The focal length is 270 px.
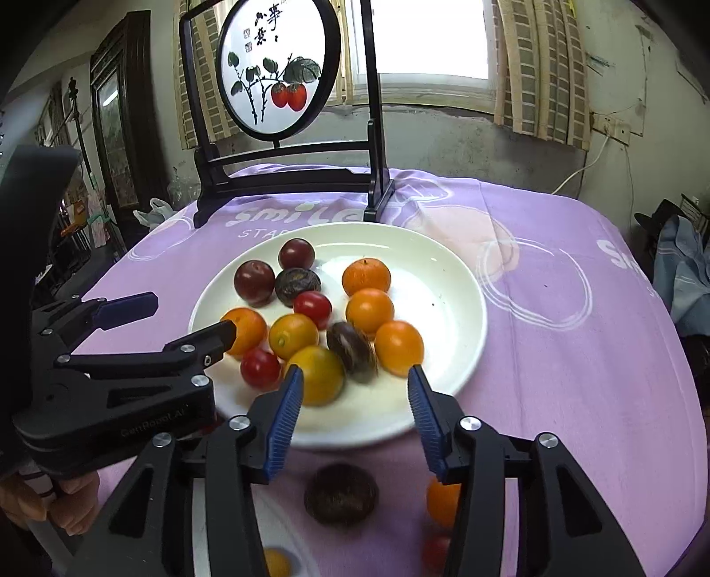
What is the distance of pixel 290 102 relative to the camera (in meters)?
0.312

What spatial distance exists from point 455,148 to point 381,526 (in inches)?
41.12

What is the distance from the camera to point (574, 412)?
0.484 ft

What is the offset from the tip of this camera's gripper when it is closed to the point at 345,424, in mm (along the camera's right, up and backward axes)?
(-8, -43, -38)

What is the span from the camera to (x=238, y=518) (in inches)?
1.54

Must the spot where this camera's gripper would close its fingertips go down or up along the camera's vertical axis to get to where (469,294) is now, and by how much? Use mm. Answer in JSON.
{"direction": "up", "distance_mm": 43}

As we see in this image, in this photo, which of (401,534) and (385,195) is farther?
(385,195)

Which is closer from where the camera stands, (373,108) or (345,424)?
(345,424)

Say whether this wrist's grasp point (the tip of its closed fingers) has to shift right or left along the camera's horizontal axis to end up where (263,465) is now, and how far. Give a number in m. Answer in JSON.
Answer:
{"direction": "left", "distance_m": 0.025}

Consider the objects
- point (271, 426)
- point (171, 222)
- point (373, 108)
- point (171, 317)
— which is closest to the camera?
point (271, 426)

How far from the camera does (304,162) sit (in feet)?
3.384

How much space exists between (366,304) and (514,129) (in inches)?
29.18

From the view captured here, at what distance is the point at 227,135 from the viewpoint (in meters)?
0.901

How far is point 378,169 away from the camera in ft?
1.190

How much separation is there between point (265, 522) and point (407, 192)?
1.555 feet

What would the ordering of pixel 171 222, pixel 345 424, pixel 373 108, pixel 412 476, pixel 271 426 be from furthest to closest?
1. pixel 171 222
2. pixel 373 108
3. pixel 345 424
4. pixel 412 476
5. pixel 271 426

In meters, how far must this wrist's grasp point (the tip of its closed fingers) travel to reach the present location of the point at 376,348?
0.063

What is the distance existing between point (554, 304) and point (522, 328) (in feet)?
0.184

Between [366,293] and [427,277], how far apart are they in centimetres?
8.7

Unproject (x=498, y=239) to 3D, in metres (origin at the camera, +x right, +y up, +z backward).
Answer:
(0.178, 0.080, -0.305)

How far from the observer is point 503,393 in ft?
0.578

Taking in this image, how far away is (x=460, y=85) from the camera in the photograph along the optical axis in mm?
674

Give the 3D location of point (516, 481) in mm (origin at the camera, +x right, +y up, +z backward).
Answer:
(104, -117, -128)

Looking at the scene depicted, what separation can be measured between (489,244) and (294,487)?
315 mm

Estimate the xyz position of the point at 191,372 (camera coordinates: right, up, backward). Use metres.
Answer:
(-0.066, -0.028, -0.093)

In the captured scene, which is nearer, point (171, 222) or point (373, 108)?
point (373, 108)

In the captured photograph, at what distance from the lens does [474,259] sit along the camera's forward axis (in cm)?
28.4
